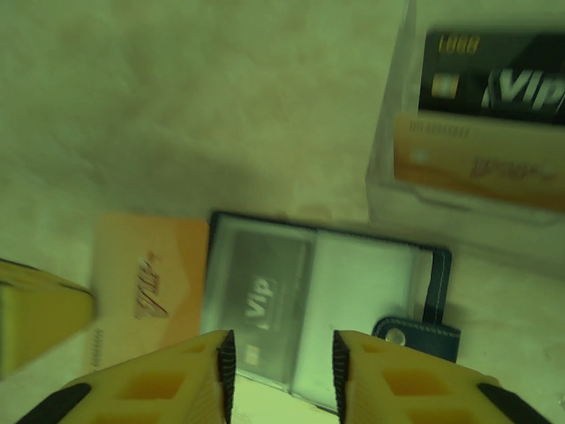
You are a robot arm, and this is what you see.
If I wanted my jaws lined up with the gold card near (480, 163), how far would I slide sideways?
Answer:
right by 92 millimetres
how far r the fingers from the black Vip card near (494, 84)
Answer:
about 144 millimetres
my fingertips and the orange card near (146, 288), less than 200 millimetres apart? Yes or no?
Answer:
yes
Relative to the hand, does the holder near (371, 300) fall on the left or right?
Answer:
right
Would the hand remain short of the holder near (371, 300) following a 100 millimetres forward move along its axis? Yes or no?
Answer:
no
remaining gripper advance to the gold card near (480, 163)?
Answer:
about 86 millimetres
